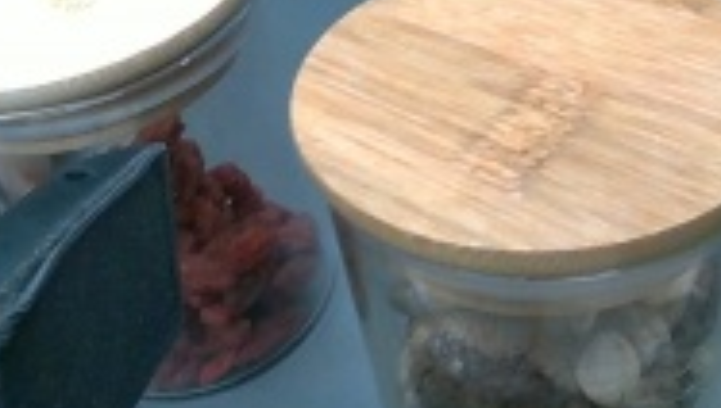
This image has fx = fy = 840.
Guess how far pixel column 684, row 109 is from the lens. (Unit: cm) 10.1 centimeters.
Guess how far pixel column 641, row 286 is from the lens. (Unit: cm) 9.7 centimeters.
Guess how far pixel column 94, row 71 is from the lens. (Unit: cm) 13.6 centimeters.
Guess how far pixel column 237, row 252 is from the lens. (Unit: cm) 17.5 centimeters.
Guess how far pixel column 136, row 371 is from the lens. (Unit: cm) 9.2 centimeters.
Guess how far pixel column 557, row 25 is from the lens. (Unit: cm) 11.9 centimeters.
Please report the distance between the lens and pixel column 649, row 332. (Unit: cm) 10.4 centimeters.
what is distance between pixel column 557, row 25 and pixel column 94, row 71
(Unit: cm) 7.3 centimeters.
